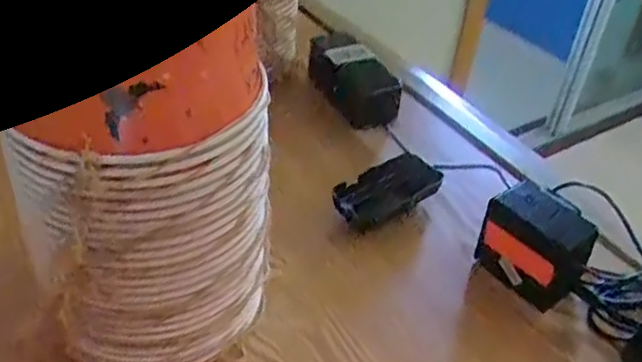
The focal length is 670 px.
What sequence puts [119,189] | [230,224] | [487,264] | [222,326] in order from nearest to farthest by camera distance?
[119,189]
[230,224]
[222,326]
[487,264]

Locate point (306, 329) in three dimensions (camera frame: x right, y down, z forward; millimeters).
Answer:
(-11, 115, 520)

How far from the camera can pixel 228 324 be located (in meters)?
0.478

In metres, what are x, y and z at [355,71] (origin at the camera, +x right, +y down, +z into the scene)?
(0.039, -0.123, 0.750)

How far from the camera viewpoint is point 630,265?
602mm

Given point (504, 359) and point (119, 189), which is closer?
point (119, 189)

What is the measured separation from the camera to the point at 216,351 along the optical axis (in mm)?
482

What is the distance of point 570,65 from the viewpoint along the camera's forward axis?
91.19 inches

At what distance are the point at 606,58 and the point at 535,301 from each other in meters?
2.111

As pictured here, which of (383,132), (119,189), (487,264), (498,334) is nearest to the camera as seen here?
(119,189)

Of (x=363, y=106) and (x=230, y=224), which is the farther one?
(x=363, y=106)

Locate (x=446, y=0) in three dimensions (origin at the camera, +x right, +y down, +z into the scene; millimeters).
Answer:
(294, -422, 1562)

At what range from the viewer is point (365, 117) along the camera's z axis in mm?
738

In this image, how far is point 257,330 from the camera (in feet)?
1.678

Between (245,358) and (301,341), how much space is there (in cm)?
4.6

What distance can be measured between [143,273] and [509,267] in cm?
30.5

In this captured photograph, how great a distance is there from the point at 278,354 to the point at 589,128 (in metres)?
2.404

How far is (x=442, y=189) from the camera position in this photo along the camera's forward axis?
67.1 cm

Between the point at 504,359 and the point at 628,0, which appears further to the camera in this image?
the point at 628,0

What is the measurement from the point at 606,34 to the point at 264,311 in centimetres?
214.0

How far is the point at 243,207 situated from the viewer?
0.422 m

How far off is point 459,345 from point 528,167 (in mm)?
312

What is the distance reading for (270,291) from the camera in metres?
0.537
